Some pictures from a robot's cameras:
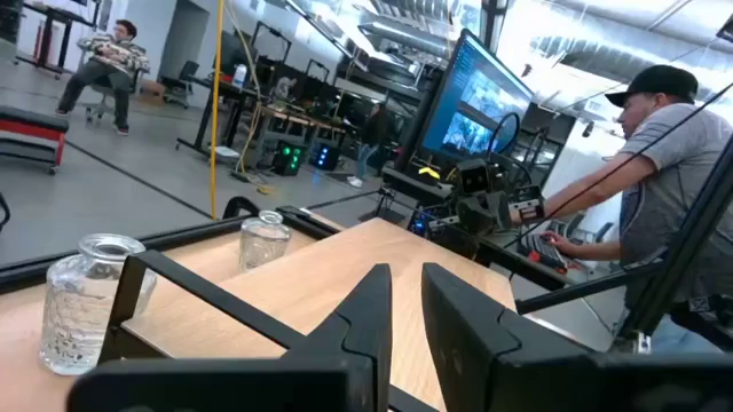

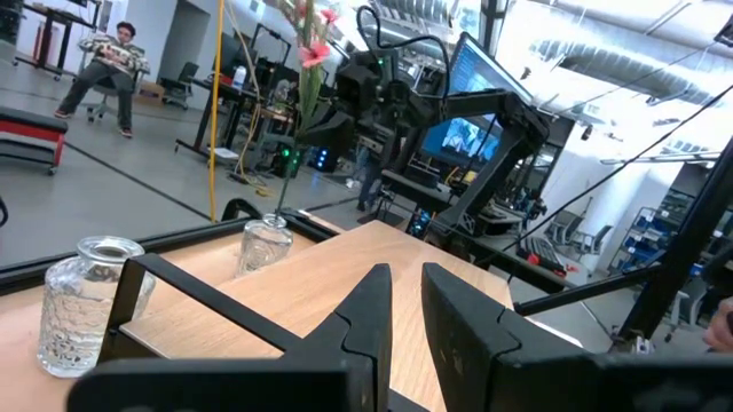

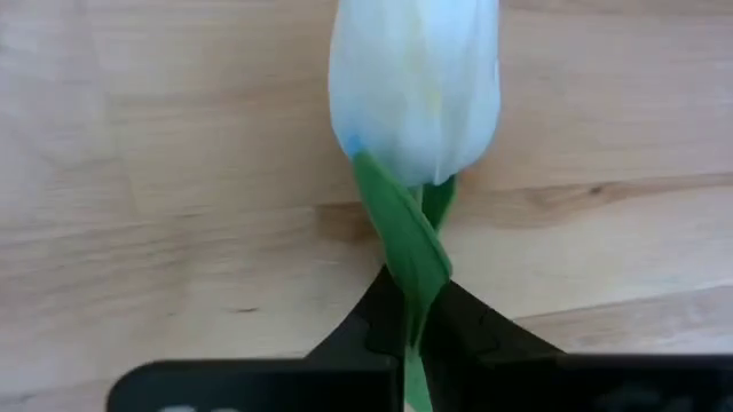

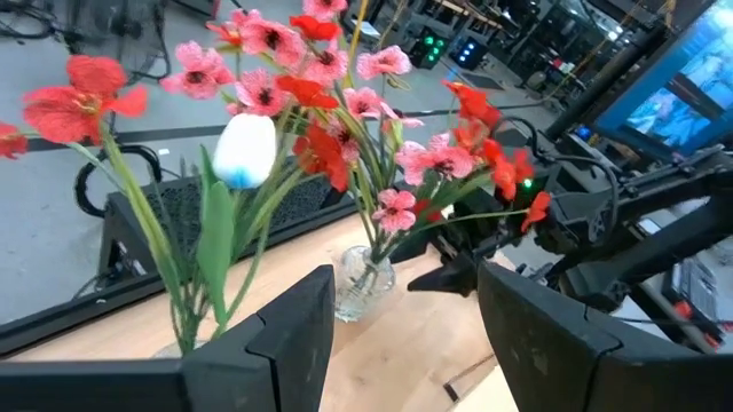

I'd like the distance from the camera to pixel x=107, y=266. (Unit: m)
0.82
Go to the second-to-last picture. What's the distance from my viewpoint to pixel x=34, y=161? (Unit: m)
0.08
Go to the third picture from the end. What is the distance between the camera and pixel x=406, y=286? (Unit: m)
0.32
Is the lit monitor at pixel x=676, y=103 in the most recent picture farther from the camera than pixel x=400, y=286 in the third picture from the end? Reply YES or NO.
YES
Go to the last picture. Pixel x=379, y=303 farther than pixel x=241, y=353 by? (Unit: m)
0.46
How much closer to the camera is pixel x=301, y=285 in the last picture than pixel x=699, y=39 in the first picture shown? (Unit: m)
3.20
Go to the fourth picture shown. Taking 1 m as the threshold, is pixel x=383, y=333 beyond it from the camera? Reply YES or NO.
NO
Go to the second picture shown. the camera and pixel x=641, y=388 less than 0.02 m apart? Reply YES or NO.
NO
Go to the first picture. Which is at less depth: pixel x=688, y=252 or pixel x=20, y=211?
pixel x=688, y=252
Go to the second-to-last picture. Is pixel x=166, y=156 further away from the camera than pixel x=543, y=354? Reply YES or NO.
YES
